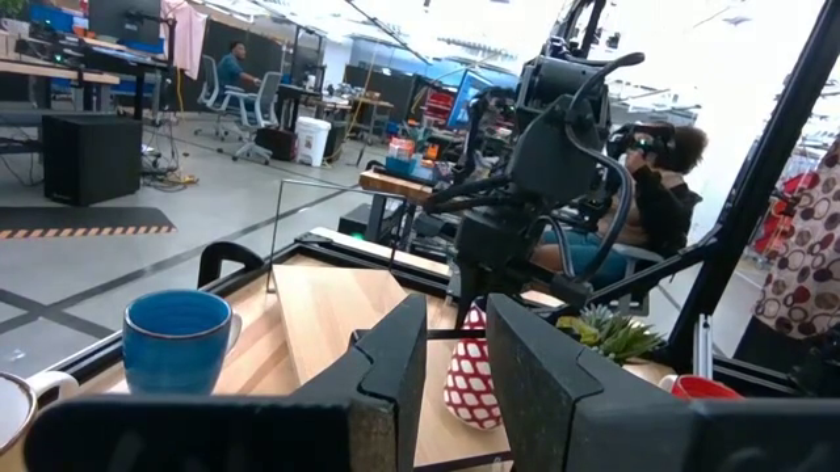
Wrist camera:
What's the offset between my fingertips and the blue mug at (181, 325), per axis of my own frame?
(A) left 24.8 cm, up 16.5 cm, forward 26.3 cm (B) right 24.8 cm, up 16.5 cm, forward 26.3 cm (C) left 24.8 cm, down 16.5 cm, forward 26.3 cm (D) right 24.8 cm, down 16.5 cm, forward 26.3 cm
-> C
